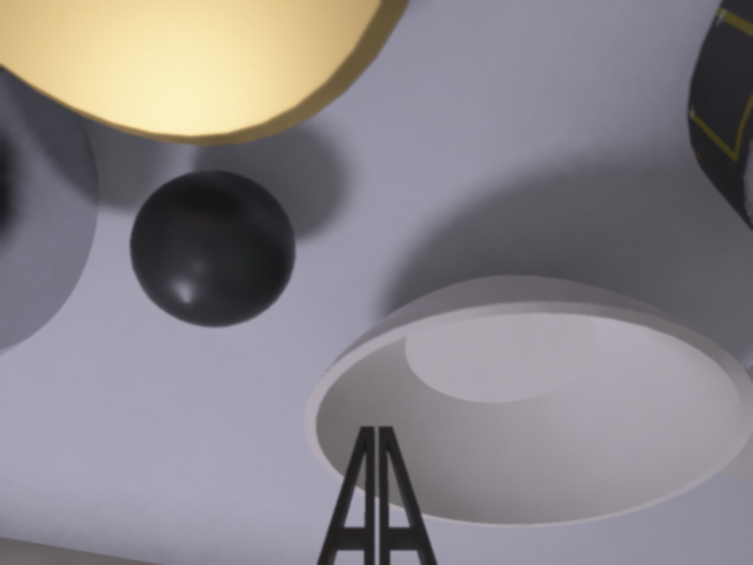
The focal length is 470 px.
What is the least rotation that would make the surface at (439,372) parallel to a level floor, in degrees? 0 deg.
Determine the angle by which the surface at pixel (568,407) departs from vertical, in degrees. 41 deg.
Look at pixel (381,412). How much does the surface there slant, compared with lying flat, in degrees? 51 deg.
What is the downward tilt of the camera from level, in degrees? 47 deg.
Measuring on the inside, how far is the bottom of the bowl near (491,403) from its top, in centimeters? 3.7 cm.
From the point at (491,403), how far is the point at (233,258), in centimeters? 12.7 cm.
